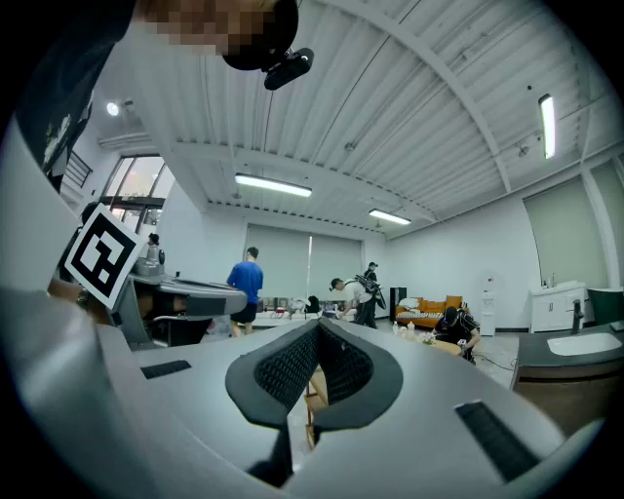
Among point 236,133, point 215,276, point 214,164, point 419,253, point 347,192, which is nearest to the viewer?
point 236,133

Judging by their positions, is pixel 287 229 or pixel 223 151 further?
pixel 287 229

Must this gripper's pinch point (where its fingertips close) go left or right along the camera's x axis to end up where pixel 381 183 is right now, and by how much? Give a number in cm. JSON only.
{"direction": "right", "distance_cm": 109.8}

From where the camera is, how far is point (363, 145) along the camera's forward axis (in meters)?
1.65

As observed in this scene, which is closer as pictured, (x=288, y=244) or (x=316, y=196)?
(x=316, y=196)

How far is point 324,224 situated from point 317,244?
0.58 m

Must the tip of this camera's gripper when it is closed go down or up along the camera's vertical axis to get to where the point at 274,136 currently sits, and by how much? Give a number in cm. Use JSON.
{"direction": "up", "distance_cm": 148.5}

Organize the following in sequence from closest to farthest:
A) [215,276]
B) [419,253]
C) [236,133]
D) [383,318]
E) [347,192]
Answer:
[236,133], [347,192], [215,276], [419,253], [383,318]

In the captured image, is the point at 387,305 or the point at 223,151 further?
the point at 387,305

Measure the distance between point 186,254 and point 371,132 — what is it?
4195mm

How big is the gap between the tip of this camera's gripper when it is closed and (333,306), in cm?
410.2

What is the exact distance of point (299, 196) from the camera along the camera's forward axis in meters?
2.92

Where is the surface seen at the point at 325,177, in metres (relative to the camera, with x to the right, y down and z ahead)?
(0.092, -1.068, 2.071)

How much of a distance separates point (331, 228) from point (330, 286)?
1.63 m

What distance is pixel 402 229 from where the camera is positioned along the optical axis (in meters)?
4.13

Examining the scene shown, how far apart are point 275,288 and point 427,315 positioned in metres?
3.67

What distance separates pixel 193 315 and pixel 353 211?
3584 millimetres

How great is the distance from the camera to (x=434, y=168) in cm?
177.3

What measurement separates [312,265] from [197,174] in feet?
11.03

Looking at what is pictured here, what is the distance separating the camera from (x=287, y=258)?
3.82m

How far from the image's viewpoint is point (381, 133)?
1420 mm

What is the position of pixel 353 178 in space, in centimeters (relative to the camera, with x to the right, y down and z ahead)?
(56.3, -115.6, 224.7)

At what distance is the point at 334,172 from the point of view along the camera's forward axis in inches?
84.06

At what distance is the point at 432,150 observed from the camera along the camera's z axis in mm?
1486

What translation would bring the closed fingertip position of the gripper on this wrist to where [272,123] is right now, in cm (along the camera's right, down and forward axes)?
(-53.6, -153.0, 126.8)

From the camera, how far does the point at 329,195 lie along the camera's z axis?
283.5 cm

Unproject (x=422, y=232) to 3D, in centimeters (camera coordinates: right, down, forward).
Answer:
(286.1, -47.2, 358.5)
